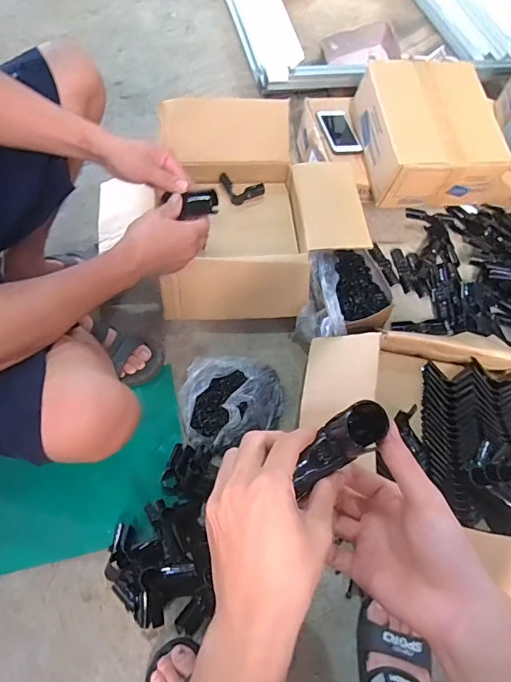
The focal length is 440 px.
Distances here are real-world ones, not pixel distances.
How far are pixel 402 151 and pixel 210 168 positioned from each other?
0.423m

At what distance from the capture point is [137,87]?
131.7cm

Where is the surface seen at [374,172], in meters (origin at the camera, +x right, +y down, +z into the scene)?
(0.276, -0.391, 1.019)

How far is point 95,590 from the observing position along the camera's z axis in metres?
0.698

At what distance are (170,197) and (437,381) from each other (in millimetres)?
562

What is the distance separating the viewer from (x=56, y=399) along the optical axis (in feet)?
1.506

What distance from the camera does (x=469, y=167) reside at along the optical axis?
94.9 centimetres

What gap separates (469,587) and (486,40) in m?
1.647

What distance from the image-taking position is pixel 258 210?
3.394 feet

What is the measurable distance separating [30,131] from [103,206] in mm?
357

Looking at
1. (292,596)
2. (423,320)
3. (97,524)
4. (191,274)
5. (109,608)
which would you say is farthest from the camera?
(423,320)

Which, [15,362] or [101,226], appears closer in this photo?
[15,362]

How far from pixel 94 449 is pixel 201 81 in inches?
51.04

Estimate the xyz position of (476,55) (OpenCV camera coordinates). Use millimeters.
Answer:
(715, -921, 1422)

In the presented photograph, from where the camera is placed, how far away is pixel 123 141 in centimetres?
61.7

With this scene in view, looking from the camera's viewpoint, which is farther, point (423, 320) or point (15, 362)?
point (423, 320)

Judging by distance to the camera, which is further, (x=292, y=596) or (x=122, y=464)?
(x=122, y=464)

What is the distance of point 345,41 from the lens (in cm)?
133.9

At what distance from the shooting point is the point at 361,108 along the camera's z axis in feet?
3.473

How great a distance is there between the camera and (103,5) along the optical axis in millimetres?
1514

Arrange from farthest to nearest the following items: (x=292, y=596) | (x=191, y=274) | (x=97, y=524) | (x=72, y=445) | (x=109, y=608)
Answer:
1. (x=191, y=274)
2. (x=97, y=524)
3. (x=109, y=608)
4. (x=72, y=445)
5. (x=292, y=596)

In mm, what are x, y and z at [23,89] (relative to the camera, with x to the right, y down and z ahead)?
(-324, -350, 614)

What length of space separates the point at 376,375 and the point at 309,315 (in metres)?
0.196
